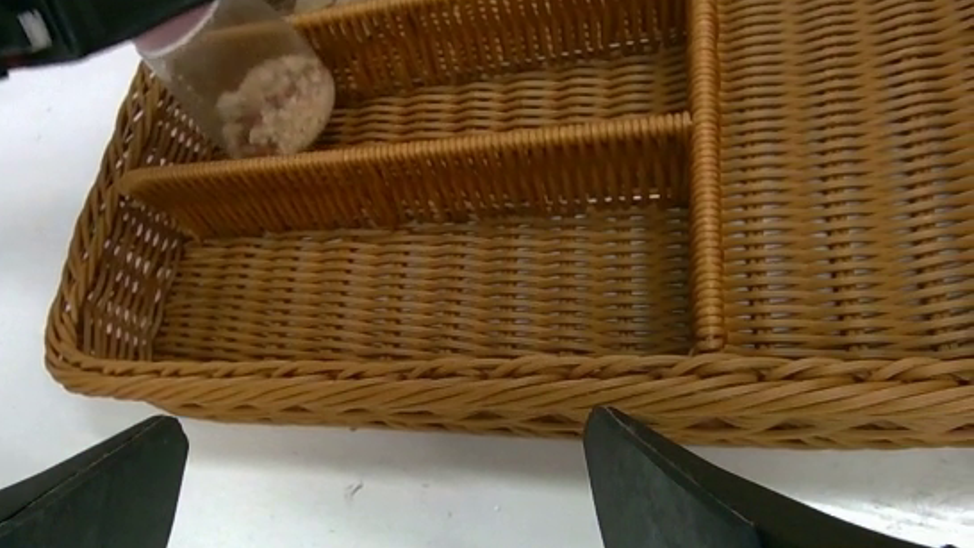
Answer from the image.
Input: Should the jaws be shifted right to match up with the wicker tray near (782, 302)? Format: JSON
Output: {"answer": true}
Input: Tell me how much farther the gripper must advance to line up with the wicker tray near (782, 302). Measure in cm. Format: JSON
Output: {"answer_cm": 8.7}
